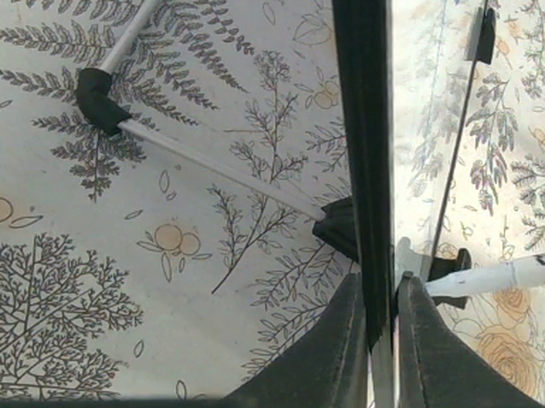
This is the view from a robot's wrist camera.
- What's farther from the viewpoint: point (78, 149) or point (457, 318)?
- Point (457, 318).
- From the camera, how far is point (270, 199)? Roughly is fine.
- 26 centimeters.
- Give me the depth of point (264, 46). Roughly is fine.
- 29 centimeters.
- Depth of point (237, 364) from the viewer? Roughly is fine.
- 22 centimeters.
